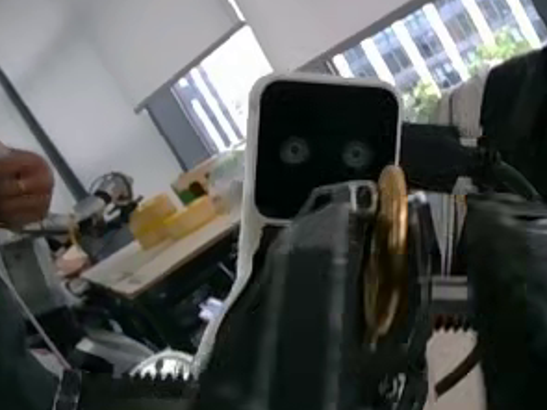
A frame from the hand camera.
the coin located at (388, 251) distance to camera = 9.6 centimeters
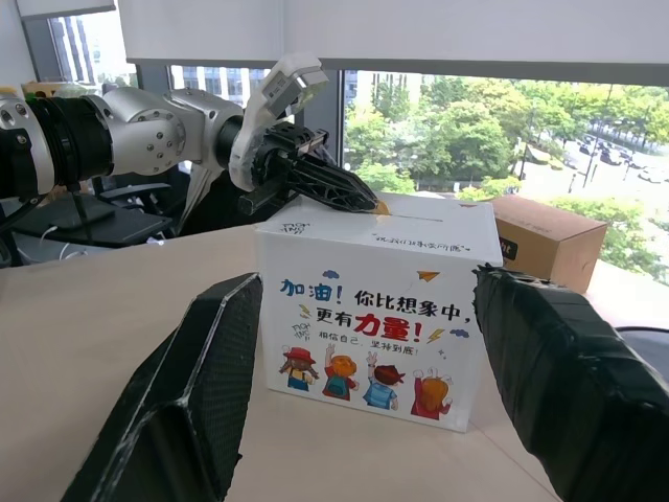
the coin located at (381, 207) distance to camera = 35.2 centimeters
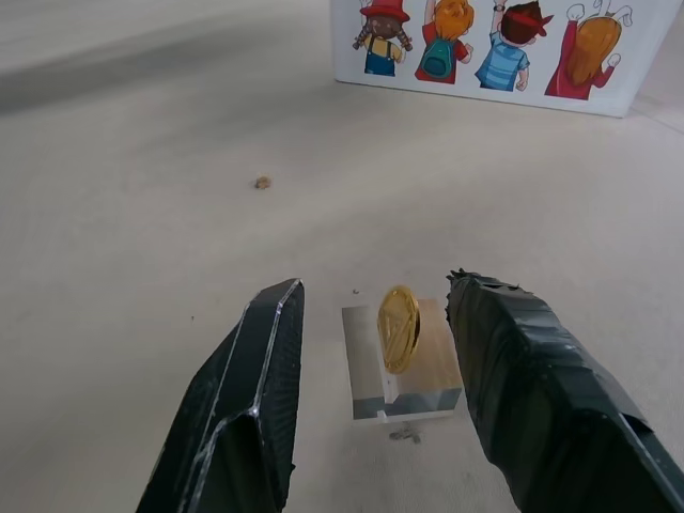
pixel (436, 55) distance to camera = 25.8 centimeters
